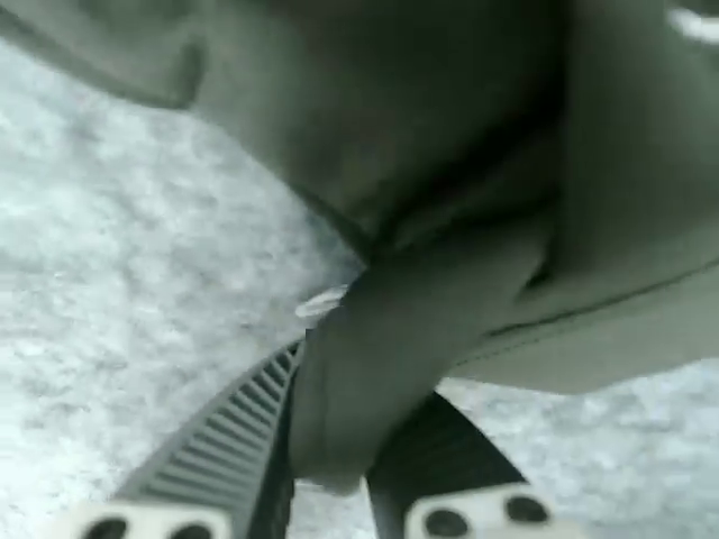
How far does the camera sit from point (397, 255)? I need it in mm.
105 millimeters

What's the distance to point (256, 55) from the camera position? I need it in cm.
8.9 centimeters

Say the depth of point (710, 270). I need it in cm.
10.1 centimeters

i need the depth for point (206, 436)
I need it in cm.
9.1 centimeters

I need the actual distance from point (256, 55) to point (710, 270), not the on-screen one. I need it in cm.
9.6 centimeters

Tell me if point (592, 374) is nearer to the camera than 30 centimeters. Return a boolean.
true

